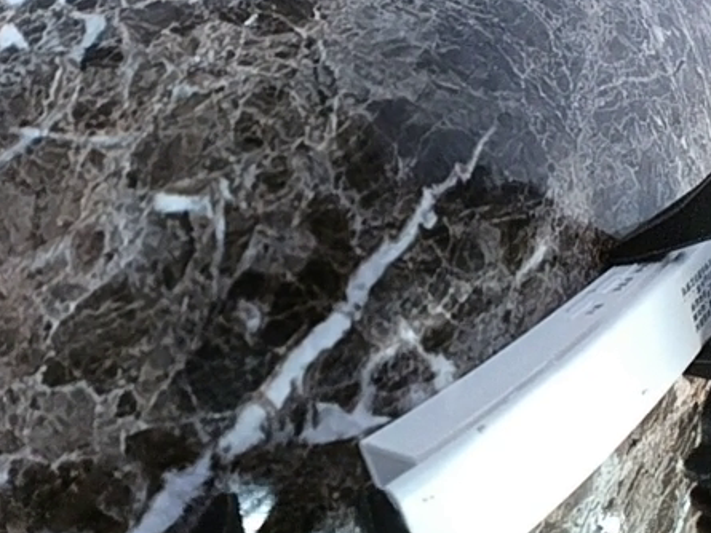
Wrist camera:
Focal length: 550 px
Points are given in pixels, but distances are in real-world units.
[INFO] point-to-point distance pixel (x=523, y=77)–pixel (x=23, y=32): 13.4 centimetres.
[INFO] pixel (x=50, y=152) vs pixel (x=523, y=77) farther: Pixel (x=523, y=77).
[INFO] pixel (x=23, y=32) z distance from camera: 8.7 centimetres.
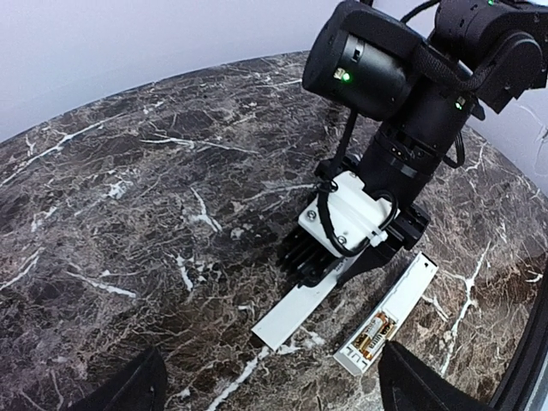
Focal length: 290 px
[INFO] point-to-point distance pixel (x=234, y=37)–pixel (x=19, y=205): 52.9 centimetres.
[INFO] pixel (x=222, y=32) vs pixel (x=235, y=110) farther: Pixel (x=222, y=32).
[INFO] pixel (x=60, y=73) z distance from camera: 39.4 centimetres.
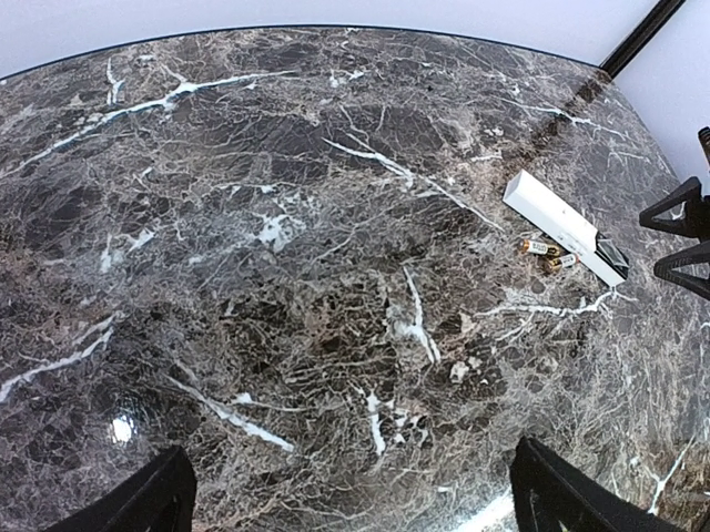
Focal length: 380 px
[INFO] point-to-point distance pixel (x=119, y=197)–pixel (x=561, y=268): 37.3 centimetres.
[INFO] pixel (x=561, y=268) vs pixel (x=119, y=197) farther: Pixel (x=561, y=268).
[INFO] pixel (x=285, y=470) z distance from camera: 20.0 centimetres.
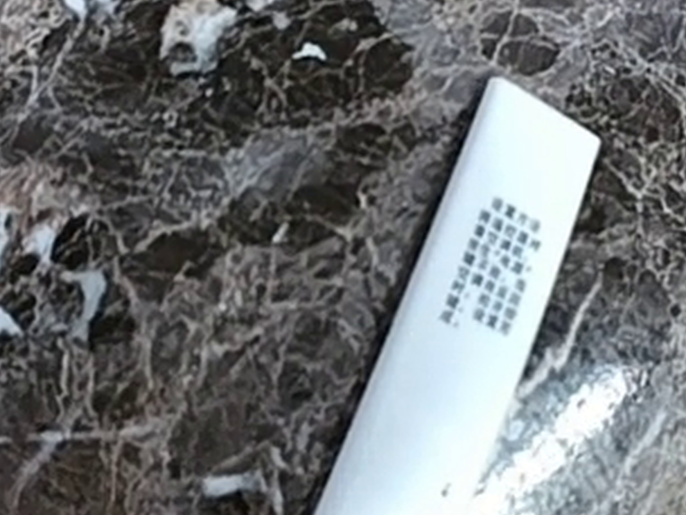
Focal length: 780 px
[INFO] point-to-point distance pixel (x=71, y=486)–pixel (x=107, y=500): 0.7 centimetres.
[INFO] pixel (x=107, y=95) z distance from camera: 13.1 centimetres.
